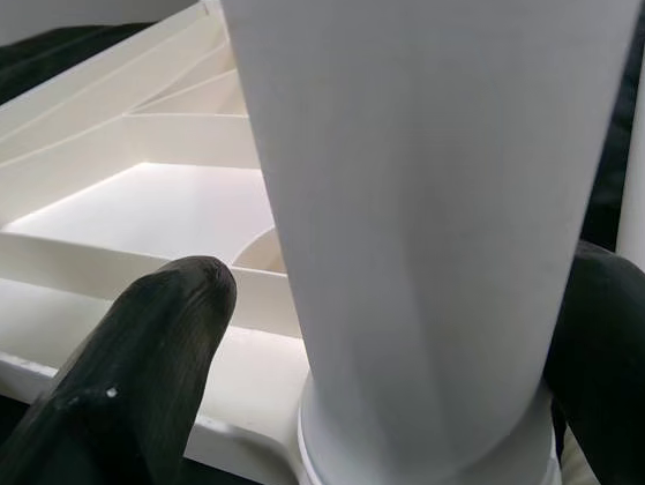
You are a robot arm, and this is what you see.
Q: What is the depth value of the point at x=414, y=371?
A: That's 6.2 cm.
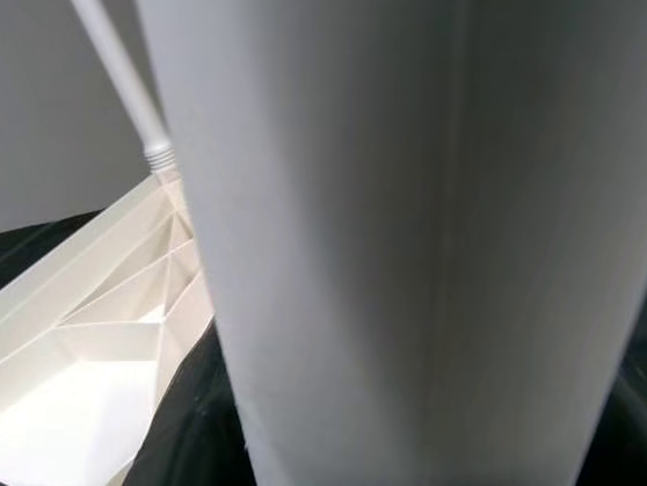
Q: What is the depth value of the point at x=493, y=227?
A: That's 4.6 cm.
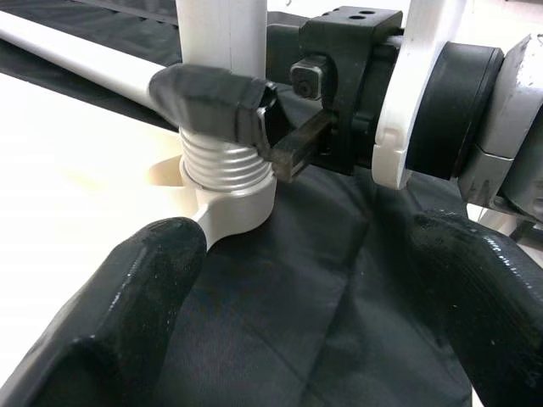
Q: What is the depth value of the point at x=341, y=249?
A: That's 22.3 cm.
